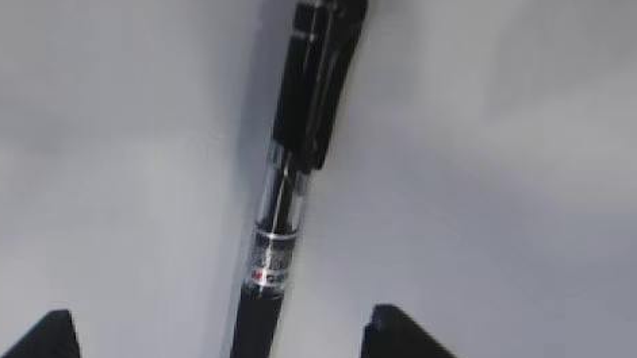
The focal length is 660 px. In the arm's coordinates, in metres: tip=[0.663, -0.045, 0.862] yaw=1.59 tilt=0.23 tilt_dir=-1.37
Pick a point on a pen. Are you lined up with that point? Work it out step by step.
Pen: at (332, 3)
Going straight down, the gripper lands at: (258, 193)
Gap right in the image ≈ 0.014 m
Gap up in the image ≈ 0.048 m
Image right, in the arm's axes = (cos(yaw), sin(yaw)) = (cos(1.59), sin(1.59)) = (-0.019, 1.000)
Image up, in the arm's axes = (-sin(yaw), cos(yaw)) = (-1.000, -0.019)
Move = gap right × image right + gap up × image up = 0.014 × (-0.019, 1.000) + 0.048 × (-1.000, -0.019) = (-0.048, 0.013) m
Goal = tip + move = (0.663, -0.045) + (-0.048, 0.013) = (0.615, -0.032) m
Distance to move = √((-0.048)² + 0.013²) = 0.050 m
Lined up (within 0.02 m)? 0.050 ≥ 0.02, so no
